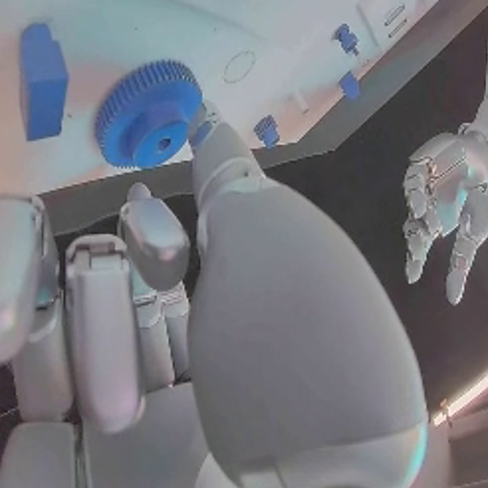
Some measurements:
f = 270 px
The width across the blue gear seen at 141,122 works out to 0.057 meters.
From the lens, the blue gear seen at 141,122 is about 0.125 meters away.
